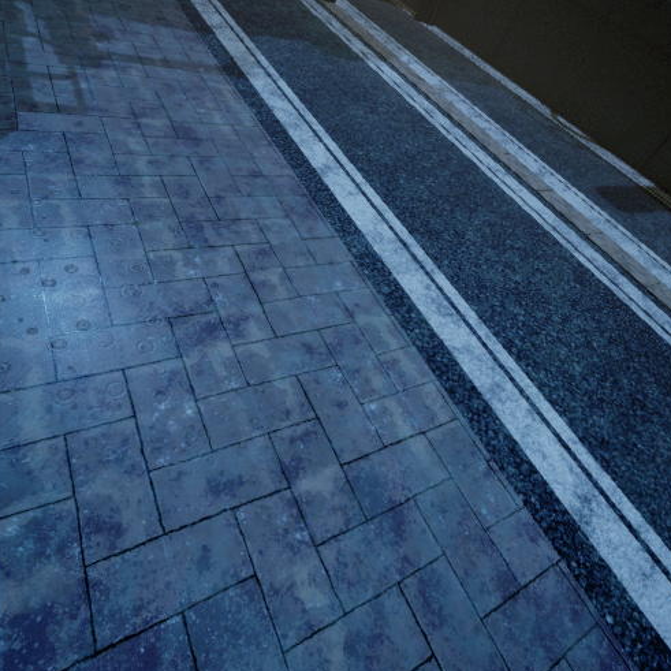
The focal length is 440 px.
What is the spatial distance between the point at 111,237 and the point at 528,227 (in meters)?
5.90

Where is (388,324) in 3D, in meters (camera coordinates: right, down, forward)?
(0.54, -0.12, 4.44)

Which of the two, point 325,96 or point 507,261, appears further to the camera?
point 325,96

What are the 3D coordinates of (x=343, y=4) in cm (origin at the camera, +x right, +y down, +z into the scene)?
(26, -1012, 1292)

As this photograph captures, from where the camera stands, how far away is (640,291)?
21.8 ft

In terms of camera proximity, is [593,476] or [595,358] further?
[595,358]

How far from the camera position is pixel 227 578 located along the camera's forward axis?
2.64 m

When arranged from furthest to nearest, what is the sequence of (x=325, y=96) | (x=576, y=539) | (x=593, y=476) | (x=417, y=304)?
(x=325, y=96) > (x=417, y=304) > (x=593, y=476) > (x=576, y=539)

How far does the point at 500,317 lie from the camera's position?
5085 mm

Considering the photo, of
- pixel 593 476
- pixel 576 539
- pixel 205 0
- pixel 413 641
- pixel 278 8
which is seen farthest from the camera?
pixel 278 8

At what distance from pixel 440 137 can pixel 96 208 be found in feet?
21.1

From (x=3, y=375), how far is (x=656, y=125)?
13.5 metres

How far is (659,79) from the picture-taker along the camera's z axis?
10.0 m

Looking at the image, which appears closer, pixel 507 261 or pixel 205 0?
pixel 507 261

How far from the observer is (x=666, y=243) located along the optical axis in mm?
8152

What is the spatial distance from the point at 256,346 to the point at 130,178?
2543 mm

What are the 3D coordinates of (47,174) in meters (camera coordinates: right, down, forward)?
(-2.89, -1.62, 4.34)

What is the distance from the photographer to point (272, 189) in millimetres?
5373

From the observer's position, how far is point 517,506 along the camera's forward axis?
3.54 metres

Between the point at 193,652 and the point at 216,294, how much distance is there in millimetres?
2632

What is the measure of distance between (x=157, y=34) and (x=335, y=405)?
24.6ft

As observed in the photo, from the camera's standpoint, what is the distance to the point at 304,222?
5128 mm

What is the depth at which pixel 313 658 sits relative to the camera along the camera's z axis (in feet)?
8.28
